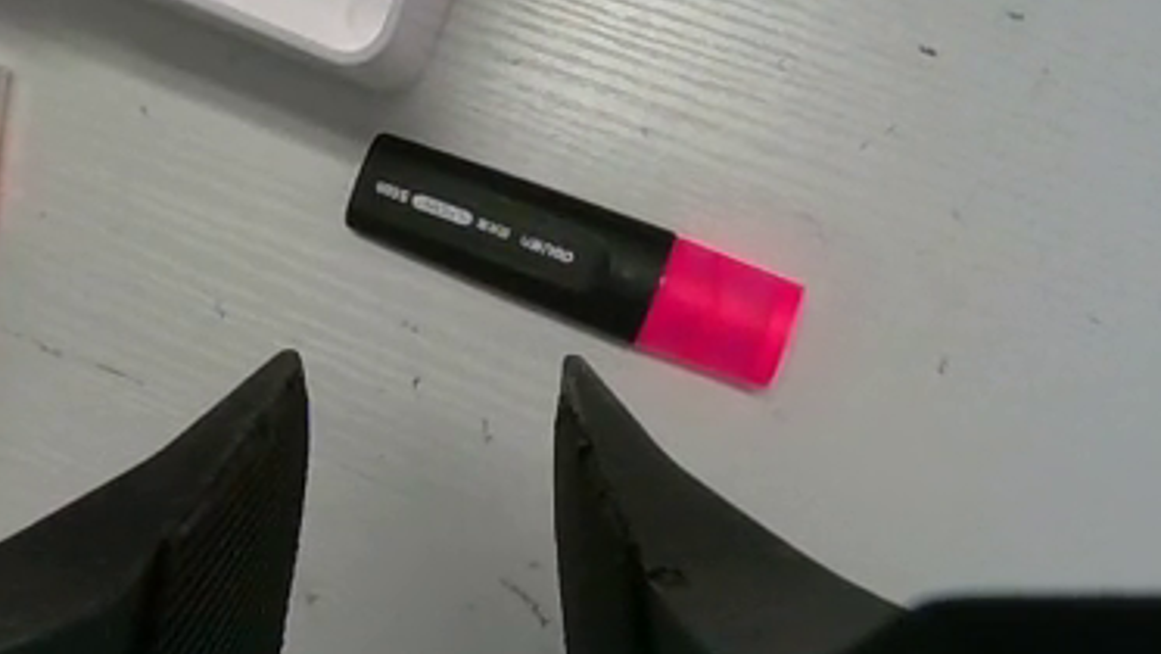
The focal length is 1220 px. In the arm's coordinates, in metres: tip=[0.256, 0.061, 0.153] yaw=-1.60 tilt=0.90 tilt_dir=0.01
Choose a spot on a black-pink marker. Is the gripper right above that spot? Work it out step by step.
Black-pink marker: pixel (574, 260)
Spot straight below the gripper: (484, 322)
Error right in the picture ≈ 0.021 m
Error up in the picture ≈ 0.015 m
Picture right, in the arm's axes = (cos(yaw), sin(yaw)) = (cos(-1.60), sin(-1.60)) = (-0.029, -1.000)
Picture up, in the arm's axes = (-sin(yaw), cos(yaw)) = (1.000, -0.029)
Move = error right · picture right + error up · picture up = 0.021 · (-0.029, -1.000) + 0.015 · (1.000, -0.029) = (0.014, -0.021) m
New position = tip + move = (0.256, 0.061) + (0.014, -0.021) = (0.270, 0.040) m
Distance to move = √(0.014² + (-0.021)²) = 0.025 m
Lined up (within 0.02 m)? 0.025 ≥ 0.02, so no
